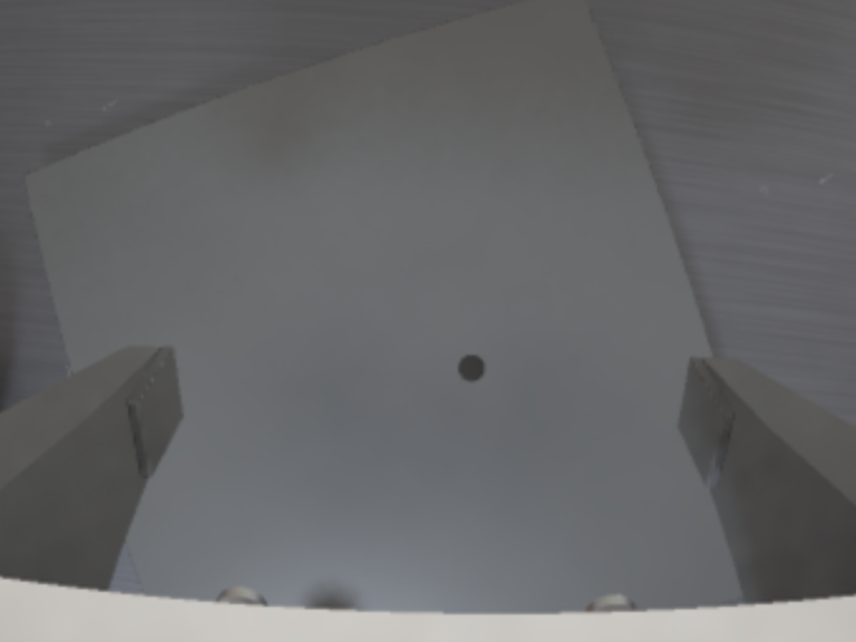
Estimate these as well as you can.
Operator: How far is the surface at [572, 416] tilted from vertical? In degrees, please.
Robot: 90 degrees
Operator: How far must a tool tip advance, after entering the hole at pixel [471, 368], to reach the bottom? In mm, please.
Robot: 9 millimetres
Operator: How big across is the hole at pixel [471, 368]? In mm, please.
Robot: 7 millimetres
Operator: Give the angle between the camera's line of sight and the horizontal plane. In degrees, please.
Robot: 87 degrees
